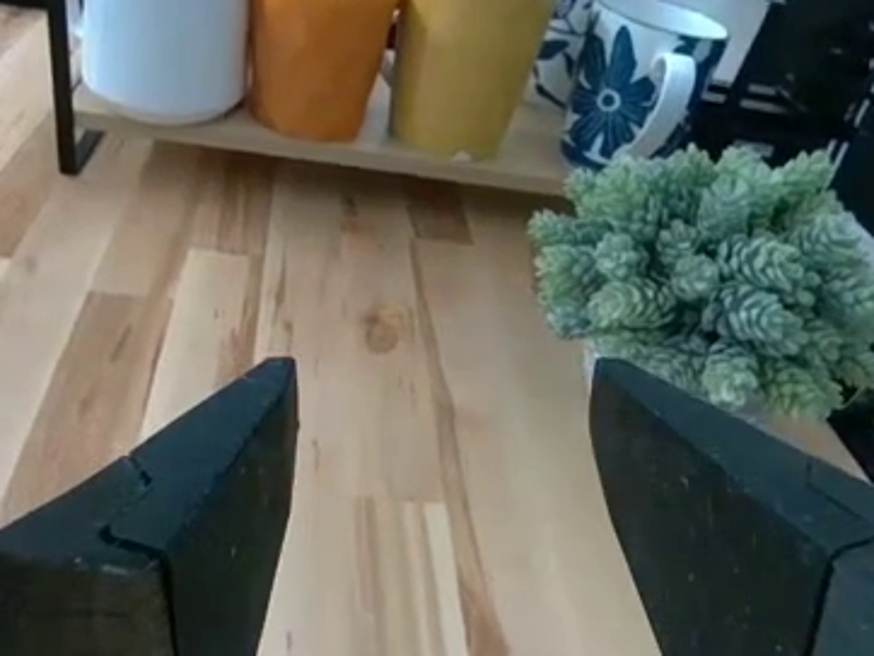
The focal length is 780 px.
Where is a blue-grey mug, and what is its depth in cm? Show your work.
Pixel: (655, 44)
Opposite edges: (574, 69), (694, 106)
Apparent size = √((694 − 574)² + (106 − 69)²) = 126 px
Physical size ≈ 7.8 cm
Depth = focal length × physical size / apparent size = 780 × 7.8 / 126 = 48.3 cm
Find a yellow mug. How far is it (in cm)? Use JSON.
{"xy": [479, 3], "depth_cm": 44.1}
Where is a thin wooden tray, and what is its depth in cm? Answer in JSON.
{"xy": [527, 170], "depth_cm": 51.9}
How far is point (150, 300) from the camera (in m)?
0.409
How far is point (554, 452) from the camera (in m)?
0.374
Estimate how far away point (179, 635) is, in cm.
6.3
